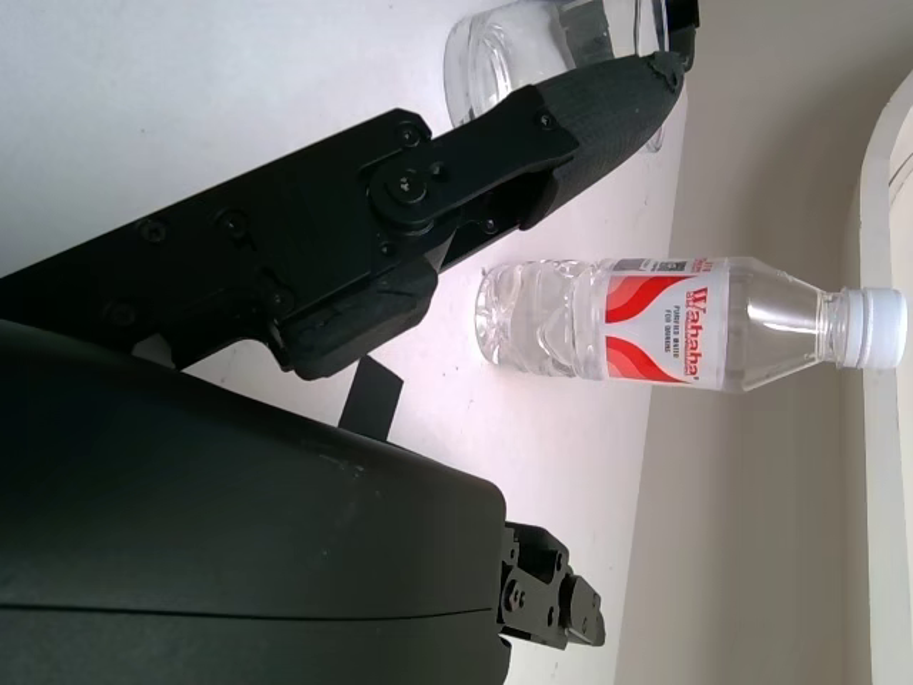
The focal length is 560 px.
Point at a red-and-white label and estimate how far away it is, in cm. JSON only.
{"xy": [664, 327], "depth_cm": 22.4}
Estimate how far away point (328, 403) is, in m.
0.18
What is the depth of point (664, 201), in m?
0.75
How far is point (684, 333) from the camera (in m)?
0.22
